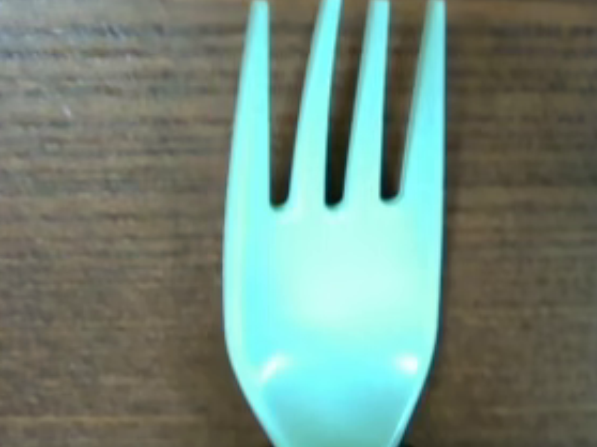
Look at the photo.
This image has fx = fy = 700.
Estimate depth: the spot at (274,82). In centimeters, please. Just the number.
7.8
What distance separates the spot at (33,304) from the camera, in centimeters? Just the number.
9.0
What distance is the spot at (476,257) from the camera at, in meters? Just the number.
0.085
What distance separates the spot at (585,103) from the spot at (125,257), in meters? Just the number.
0.058
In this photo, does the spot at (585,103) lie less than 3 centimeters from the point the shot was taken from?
No.
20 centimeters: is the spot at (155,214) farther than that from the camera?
No.
